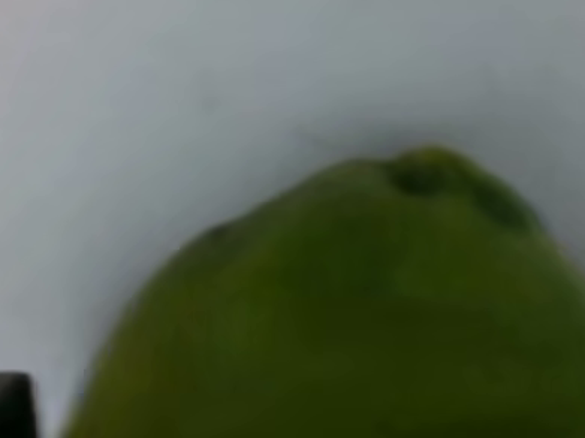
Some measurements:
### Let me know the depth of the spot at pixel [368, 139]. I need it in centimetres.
13.7 cm

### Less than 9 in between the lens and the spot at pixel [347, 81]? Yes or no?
yes

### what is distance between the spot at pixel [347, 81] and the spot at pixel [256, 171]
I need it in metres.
0.020 m

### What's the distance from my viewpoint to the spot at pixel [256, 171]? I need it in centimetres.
14.1 cm

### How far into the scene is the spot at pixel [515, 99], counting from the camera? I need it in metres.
0.133 m

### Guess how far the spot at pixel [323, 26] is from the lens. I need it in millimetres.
136 mm

